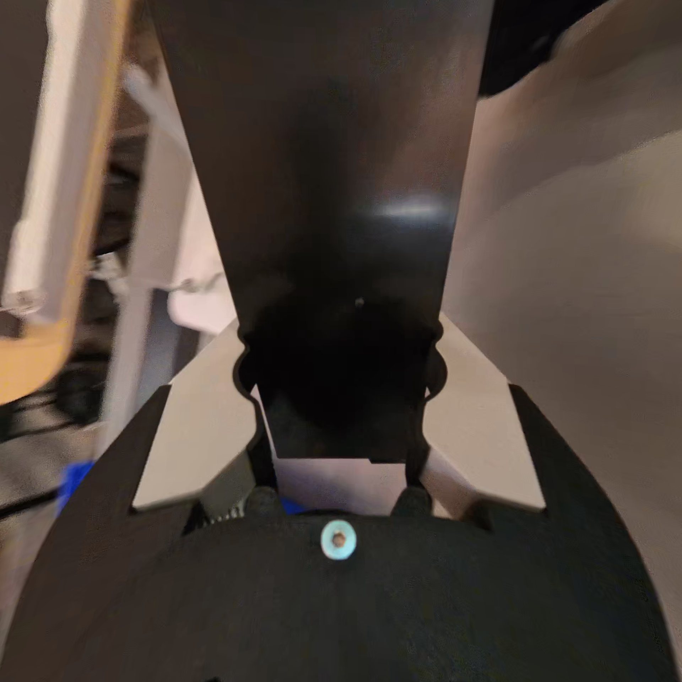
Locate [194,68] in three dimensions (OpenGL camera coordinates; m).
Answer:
(-0.033, 0.061, -0.064)

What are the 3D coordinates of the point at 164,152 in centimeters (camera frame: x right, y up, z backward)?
(-24.6, 26.3, -40.0)

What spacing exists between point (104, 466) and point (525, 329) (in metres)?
0.24

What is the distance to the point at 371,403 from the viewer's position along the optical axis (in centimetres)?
12.4

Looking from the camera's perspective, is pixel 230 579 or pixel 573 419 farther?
pixel 573 419

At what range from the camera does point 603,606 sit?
4.5cm

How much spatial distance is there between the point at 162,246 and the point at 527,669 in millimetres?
482

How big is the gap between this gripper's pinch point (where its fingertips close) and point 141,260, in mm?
408

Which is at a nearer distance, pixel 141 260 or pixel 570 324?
pixel 570 324

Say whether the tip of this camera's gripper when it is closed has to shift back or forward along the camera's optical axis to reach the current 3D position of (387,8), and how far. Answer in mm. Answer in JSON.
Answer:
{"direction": "back", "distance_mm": 93}

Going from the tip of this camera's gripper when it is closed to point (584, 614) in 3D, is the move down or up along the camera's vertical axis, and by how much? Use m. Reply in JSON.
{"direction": "down", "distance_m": 0.057}

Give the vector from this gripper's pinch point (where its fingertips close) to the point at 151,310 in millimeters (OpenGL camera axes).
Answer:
(-268, 28, -252)

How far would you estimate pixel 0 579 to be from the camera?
215.1 centimetres

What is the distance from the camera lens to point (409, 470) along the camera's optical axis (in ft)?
0.35

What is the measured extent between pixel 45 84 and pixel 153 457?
0.771 ft

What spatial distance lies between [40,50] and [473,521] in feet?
0.98

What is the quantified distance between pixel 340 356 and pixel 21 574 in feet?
11.24

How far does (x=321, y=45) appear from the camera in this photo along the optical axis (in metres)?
0.06

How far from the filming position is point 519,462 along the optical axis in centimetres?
6.6

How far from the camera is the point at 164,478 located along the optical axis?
6.2 centimetres

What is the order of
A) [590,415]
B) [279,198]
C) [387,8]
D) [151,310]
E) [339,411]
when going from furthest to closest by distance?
[151,310] → [590,415] → [339,411] → [279,198] → [387,8]

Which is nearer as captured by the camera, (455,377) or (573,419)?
(455,377)

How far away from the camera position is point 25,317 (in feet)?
0.55

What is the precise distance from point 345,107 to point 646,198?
22.6 centimetres

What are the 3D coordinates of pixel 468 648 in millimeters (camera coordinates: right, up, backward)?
(17, -41, -38)

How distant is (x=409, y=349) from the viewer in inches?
4.30

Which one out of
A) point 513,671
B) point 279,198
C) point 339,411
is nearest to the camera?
point 513,671
